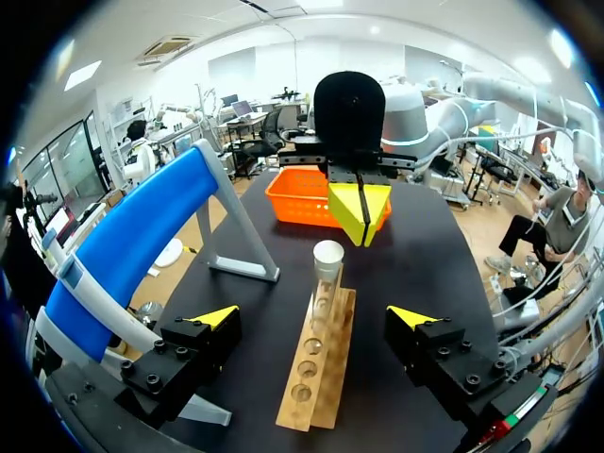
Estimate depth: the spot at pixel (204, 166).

8.9 in

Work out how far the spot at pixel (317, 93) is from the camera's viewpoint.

5.7 in

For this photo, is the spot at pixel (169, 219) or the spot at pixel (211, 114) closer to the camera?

the spot at pixel (169, 219)

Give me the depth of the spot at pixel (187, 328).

2.5 in

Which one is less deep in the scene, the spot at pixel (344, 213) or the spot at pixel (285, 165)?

the spot at pixel (344, 213)

